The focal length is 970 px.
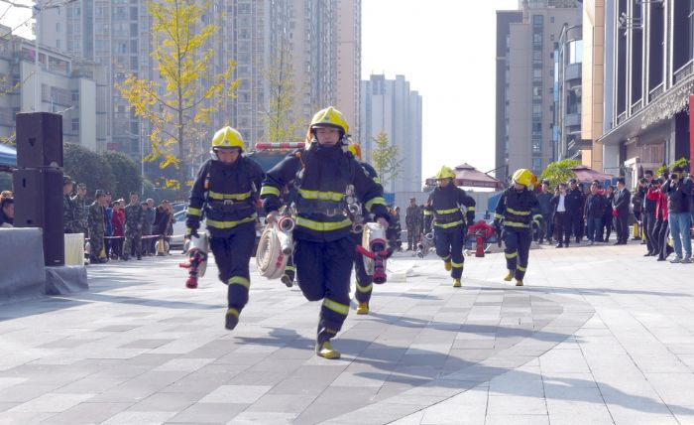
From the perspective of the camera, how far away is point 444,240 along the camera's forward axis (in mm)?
14758

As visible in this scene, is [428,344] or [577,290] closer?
[428,344]

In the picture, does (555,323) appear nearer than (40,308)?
Yes

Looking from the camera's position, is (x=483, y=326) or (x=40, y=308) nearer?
(x=483, y=326)

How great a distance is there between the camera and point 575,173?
117 ft

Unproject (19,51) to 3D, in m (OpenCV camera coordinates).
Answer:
(-25.12, -12.35, 74.56)

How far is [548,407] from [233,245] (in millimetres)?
4109

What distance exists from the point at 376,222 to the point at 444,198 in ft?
21.5

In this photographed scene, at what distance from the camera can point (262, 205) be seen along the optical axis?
8.74 metres

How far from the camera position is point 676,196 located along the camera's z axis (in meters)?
18.8

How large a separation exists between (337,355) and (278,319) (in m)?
2.84

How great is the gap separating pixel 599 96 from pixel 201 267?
55.9 metres

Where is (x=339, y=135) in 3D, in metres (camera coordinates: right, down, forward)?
(-0.06, -0.64, 8.13)

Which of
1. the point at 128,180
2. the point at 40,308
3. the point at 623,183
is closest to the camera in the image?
the point at 40,308

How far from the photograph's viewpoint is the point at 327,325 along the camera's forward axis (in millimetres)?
7699

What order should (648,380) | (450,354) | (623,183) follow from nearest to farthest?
(648,380) < (450,354) < (623,183)

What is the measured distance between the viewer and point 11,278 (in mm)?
12445

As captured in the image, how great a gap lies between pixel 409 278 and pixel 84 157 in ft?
160

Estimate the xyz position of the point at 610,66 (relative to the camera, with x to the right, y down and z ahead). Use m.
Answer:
(14.42, -8.01, 53.28)

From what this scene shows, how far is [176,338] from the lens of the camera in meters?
8.80

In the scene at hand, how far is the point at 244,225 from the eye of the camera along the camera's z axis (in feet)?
29.9

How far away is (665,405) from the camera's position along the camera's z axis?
5.73 meters

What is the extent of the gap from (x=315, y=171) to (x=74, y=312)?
4.43m
